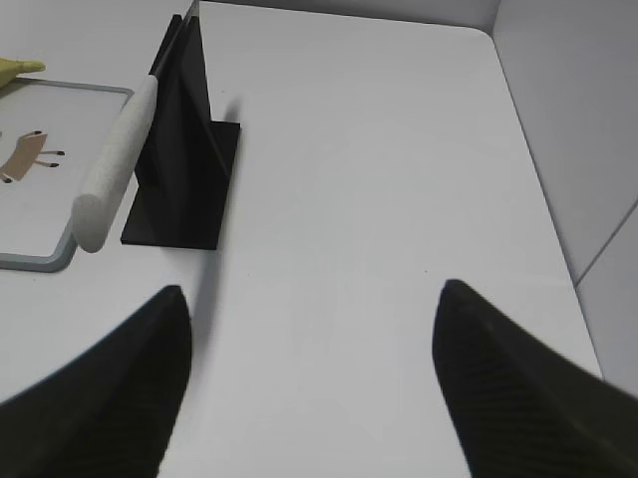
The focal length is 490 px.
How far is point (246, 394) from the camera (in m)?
0.338
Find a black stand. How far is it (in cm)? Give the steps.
Position in the image: (186, 158)
Opposite edges: (169, 246), (203, 60)
Size in the image = sqrt((203 - 169)^2 + (246 - 60)^2) = 189 px
True size ≈ 16.8 cm
Distance = focal length * true size / size in the image = 490 * 16.8 / 189 = 43.6 cm
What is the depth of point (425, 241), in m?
0.429
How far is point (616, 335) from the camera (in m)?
0.363
